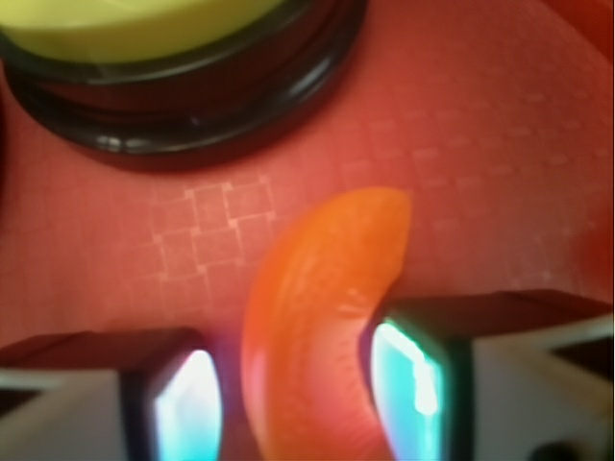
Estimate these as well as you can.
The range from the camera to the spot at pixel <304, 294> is 6.3cm.
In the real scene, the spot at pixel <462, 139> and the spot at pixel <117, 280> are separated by 8.4cm, point to point.
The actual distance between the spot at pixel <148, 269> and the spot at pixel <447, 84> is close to 8.2cm.
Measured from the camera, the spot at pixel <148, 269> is 6.7cm away.
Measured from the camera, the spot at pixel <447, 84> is 7.5cm away.
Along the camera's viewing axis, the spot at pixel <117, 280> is 6.7cm out.
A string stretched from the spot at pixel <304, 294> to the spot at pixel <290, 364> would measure 1.4cm.
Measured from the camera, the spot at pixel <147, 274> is 6.7cm away.
